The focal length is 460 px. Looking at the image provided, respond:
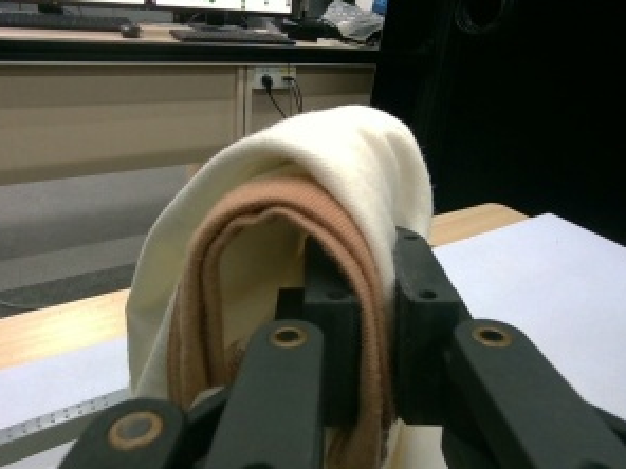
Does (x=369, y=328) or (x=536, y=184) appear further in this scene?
(x=536, y=184)

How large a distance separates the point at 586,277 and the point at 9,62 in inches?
43.29

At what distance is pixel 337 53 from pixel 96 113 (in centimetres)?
77.3

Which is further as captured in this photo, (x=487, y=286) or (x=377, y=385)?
(x=487, y=286)

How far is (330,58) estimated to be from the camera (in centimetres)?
125.4

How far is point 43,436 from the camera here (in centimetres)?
22.0

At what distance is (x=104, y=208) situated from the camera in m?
2.009

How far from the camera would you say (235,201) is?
88 millimetres

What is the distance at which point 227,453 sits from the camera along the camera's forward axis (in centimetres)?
5.0

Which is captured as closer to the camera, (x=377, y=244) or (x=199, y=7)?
(x=377, y=244)

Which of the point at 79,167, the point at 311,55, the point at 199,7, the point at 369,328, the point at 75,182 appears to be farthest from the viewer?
the point at 75,182

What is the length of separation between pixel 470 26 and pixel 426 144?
1.239ft

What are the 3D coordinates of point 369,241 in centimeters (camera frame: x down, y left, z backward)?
(0.1, -1.1, -8.8)

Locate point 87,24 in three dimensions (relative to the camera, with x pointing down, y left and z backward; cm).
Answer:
(-68.5, 73.2, -148.9)

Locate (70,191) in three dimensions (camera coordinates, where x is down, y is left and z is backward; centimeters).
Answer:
(-20.0, 111.7, -212.6)

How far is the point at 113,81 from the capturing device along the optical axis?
141.9cm

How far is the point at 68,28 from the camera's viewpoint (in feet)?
4.777

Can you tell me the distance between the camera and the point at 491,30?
1288 mm

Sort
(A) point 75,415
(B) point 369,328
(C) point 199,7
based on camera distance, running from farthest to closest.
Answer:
1. (C) point 199,7
2. (A) point 75,415
3. (B) point 369,328

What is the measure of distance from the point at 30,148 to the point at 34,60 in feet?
1.819

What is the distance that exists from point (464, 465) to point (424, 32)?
1.528m

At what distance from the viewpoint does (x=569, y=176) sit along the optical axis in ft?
4.073

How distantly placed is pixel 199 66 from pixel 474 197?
1013 millimetres
